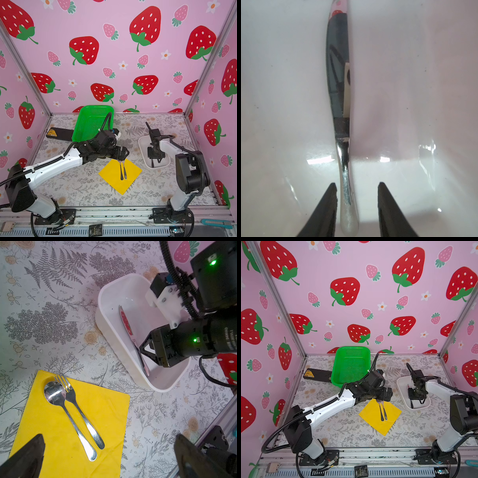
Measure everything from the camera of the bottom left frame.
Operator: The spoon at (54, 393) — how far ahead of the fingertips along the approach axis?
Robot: I'd say 13.4 centimeters.
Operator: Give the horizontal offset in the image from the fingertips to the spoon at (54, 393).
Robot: Best guess: 10.0 centimeters to the left.
